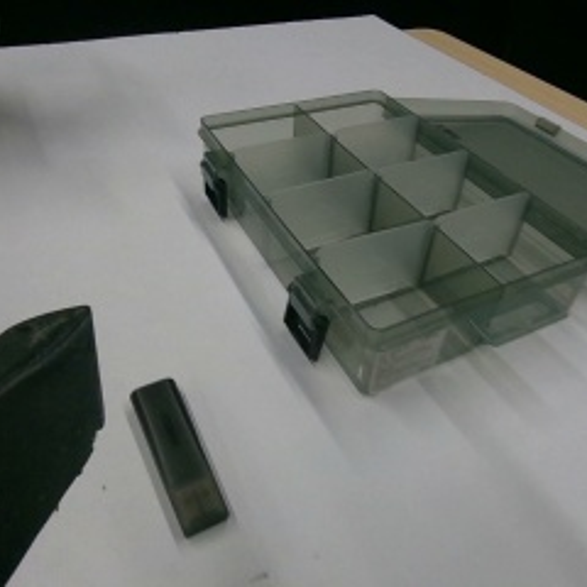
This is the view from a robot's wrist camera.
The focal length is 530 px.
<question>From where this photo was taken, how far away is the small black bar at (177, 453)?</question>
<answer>0.19 m</answer>
